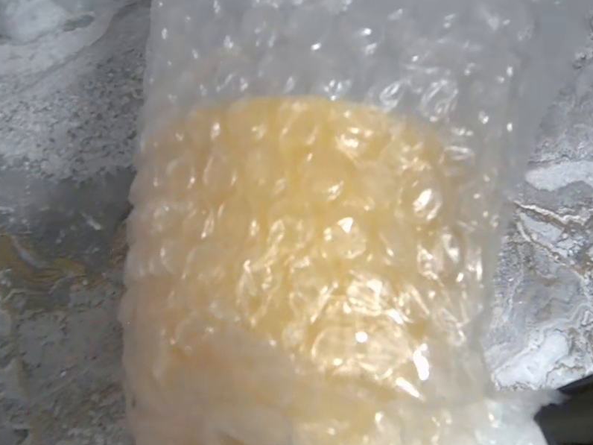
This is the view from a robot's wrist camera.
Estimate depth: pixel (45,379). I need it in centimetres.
It's 15.4 centimetres away.
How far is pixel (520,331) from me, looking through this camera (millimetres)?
Around 205 millimetres.
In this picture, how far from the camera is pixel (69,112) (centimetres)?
Looks like 17.6 centimetres.
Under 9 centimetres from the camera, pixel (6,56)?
No
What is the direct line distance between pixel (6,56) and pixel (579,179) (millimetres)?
I'd say 237 millimetres.
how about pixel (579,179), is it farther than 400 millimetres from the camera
No
